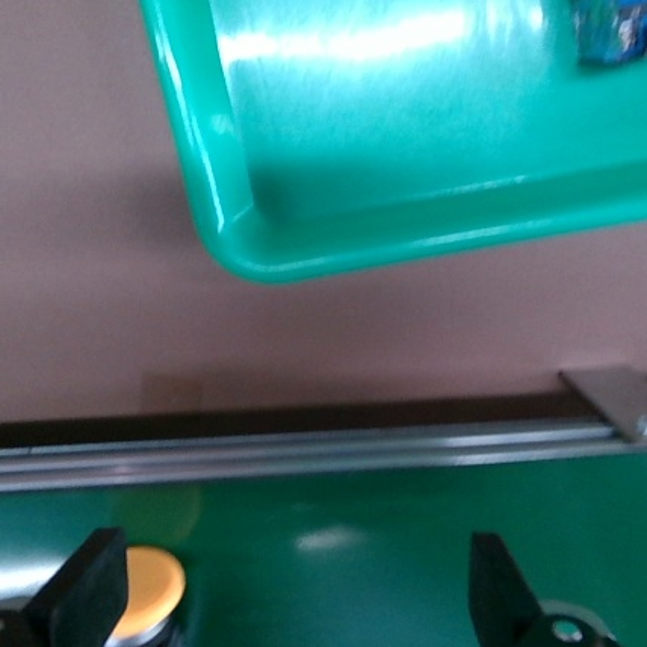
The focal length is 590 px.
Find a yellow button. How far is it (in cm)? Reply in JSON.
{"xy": [154, 573], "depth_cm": 22.4}
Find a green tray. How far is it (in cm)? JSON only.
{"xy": [366, 117], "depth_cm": 23.8}
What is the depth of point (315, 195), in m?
0.249
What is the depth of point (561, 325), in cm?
27.2
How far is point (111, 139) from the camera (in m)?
0.240
